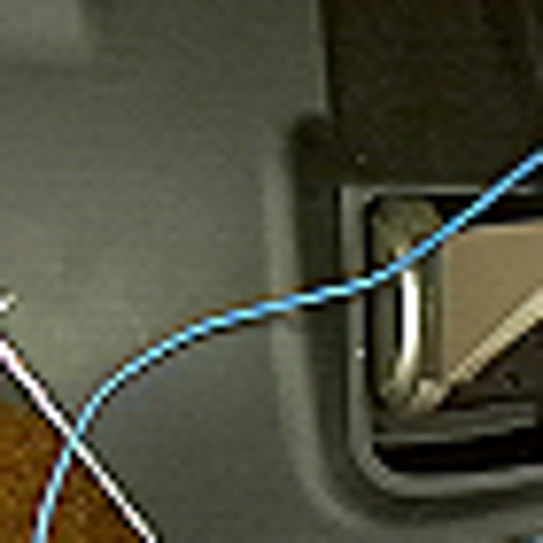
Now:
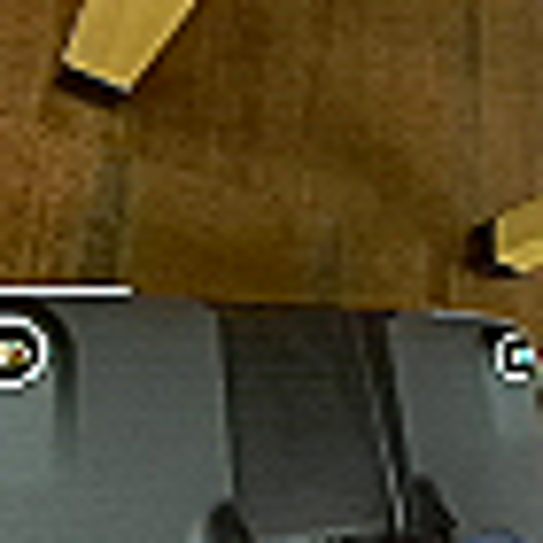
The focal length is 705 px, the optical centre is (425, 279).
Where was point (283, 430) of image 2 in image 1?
[400, 48]
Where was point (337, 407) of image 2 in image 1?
[477, 29]
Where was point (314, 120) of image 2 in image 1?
out of view
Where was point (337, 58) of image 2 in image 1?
out of view
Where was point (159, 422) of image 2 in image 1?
out of view
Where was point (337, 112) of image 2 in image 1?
out of view
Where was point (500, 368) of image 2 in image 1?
out of view
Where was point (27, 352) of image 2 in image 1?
out of view
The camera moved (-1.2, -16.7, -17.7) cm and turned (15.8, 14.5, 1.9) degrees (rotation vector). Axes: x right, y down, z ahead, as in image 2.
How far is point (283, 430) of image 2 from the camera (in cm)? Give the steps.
Same point in image 1: (400, 48)
Lens distortion: small
Without the rotation = (400, 48) rotated by (-15.8, -14.5, -1.9) degrees = (216, 250)
Parallax in y = 250 - 430 = -180 px
Pixels from centre = 250 - 279 = -29 px
Depth = (focal length · move down - pixels from centre · move ahead) / parallax = (705 · (-16.7) - (-29) · (-17.7)) / (-180) = (-11773.5 - 513.3) / (-180) = -12286.8 / (-180) = 68.3 cm
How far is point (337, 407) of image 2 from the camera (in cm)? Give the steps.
Same point in image 1: (477, 29)
Lens distortion: small
Without the rotation = (477, 29) rotated by (-15.8, -14.5, -1.9) degrees = (293, 233)
Parallax in y = 233 - 407 = -174 px
Pixels from centre = 233 - 279 = -46 px
Depth = (focal length · move down - pixels from centre · move ahead) / parallax = (705 · (-16.7) - (-46) · (-17.7)) / (-174) = (-11773.5 - 814.2) / (-174) = -12587.7 / (-174) = 72.3 cm
